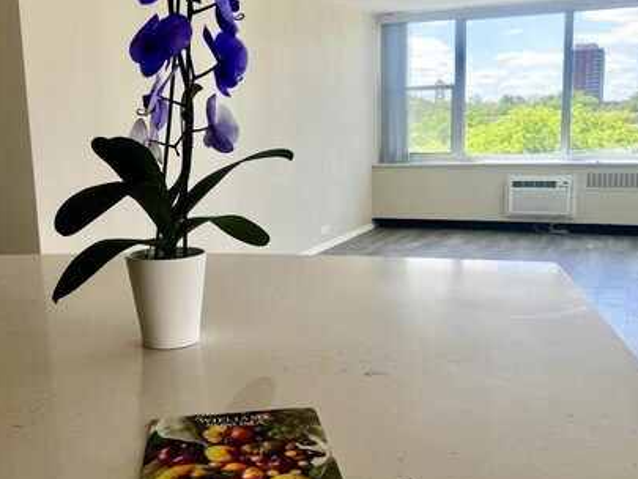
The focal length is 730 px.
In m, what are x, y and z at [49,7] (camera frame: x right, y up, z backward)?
(-1.39, 1.20, -3.73)

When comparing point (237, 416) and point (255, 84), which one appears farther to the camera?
point (255, 84)

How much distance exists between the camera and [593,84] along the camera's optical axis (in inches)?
302

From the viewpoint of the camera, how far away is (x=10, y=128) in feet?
12.0

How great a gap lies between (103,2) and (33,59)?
640 mm

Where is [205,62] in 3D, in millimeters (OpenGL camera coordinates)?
(-782, 1218, -4990)

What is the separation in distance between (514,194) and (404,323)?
7019 mm

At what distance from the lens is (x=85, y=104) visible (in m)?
3.96

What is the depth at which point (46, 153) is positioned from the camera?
373cm

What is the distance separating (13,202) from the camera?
3707 millimetres

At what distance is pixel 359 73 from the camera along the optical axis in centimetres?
784

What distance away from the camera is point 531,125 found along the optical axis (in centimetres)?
799

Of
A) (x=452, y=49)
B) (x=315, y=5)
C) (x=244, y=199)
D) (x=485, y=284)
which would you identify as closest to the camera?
(x=485, y=284)

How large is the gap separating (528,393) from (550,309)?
0.39 meters

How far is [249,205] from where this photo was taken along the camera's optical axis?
5.62 m

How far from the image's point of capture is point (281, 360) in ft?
3.12

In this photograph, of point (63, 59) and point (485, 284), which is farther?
point (63, 59)

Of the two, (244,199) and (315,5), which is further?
(315,5)

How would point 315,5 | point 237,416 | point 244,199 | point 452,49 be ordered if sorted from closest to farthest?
point 237,416 < point 244,199 < point 315,5 < point 452,49

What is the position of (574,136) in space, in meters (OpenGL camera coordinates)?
(2.72, 1.10, -7.86)

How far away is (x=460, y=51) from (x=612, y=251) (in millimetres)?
2828

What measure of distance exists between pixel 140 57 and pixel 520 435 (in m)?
0.61

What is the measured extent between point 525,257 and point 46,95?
427 cm
